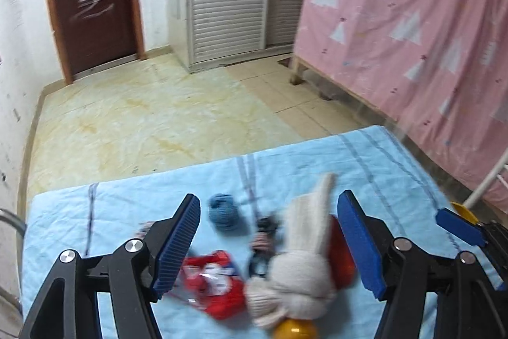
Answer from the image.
Edge to edge, how wide is the blue knitted ball?
1) 3 centimeters
2) 5 centimeters
1
So which is further, the blue knitted ball or the blue cloth at pixel (370, 163)?
1) the blue cloth
2) the blue knitted ball
1
